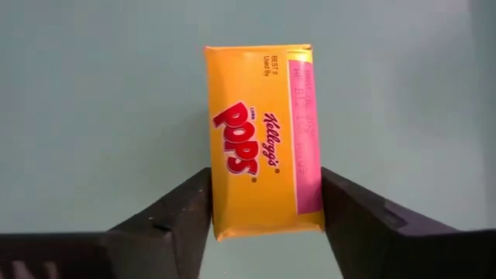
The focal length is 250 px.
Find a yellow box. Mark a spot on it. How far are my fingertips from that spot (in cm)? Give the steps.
Where the fingertips would meet: pixel (272, 181), depth ≈ 10.9 cm
Yellow box: pixel (262, 103), depth ≈ 8.7 cm
Forward = object depth - fingertip depth = 8.7 - 10.9 = -2.2 cm
Right of the fingertips ≈ -0.5 cm
Down from the fingertips ≈ -3.0 cm
Distance = √(forward² + right² + down²) = √((-2.2)² + (-0.5)² + (-3.0)²) = 3.8 cm
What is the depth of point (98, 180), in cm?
20.1
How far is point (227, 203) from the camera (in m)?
0.086
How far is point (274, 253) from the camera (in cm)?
20.7
